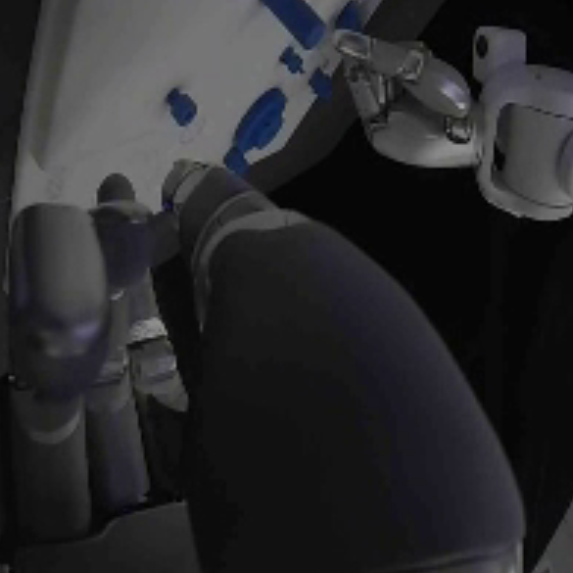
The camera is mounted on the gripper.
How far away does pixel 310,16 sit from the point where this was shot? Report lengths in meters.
I'd say 0.183 meters.
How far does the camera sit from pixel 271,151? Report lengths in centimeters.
Maybe 49.5 centimeters.
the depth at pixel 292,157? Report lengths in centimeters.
65.3 centimeters from the camera.
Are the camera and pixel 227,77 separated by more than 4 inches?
yes
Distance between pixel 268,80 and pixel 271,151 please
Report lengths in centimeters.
They're about 17.6 centimeters apart.
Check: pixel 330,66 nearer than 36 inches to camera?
yes
